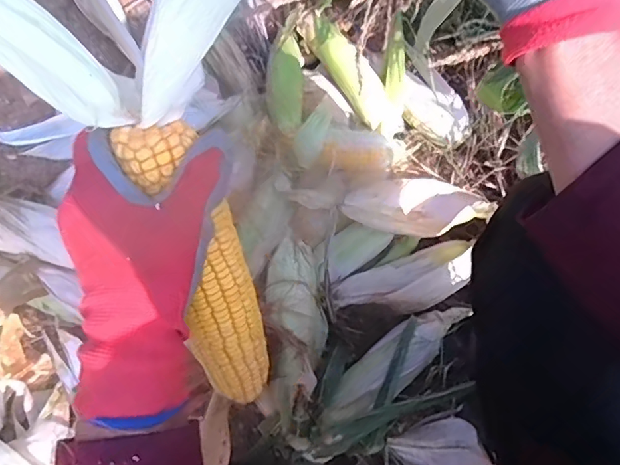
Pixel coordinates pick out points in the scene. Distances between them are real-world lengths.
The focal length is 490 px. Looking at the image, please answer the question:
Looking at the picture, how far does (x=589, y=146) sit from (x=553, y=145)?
2.1 centimetres

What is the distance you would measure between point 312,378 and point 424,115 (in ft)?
1.46

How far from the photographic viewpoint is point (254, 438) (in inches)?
27.73

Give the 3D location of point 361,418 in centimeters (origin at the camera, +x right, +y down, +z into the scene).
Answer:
(6.6, 23.9, 62.9)

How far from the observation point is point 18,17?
230 millimetres

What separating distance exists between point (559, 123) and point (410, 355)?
44.0cm

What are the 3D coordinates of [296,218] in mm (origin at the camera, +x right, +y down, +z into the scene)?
(-20, -21, 706)

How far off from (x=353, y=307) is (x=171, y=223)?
48.6 centimetres

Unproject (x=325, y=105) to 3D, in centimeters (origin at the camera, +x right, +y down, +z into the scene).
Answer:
(2.4, -19.8, 75.9)

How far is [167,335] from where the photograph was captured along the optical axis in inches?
9.61

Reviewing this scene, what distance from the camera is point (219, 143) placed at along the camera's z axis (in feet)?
2.34

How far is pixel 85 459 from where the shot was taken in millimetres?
228

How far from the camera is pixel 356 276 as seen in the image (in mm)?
717

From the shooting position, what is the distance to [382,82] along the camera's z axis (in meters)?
0.79

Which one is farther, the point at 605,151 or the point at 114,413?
the point at 605,151

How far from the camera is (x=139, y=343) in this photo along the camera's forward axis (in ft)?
0.76

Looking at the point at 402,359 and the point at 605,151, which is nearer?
the point at 605,151

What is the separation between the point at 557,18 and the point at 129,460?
0.32 meters

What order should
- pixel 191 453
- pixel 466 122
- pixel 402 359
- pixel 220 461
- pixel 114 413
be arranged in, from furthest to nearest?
pixel 466 122 → pixel 402 359 → pixel 220 461 → pixel 191 453 → pixel 114 413

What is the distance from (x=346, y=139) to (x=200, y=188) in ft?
1.64

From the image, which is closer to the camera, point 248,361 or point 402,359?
point 248,361

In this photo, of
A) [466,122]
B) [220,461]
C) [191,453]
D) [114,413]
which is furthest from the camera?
[466,122]

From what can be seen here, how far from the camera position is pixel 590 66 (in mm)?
277
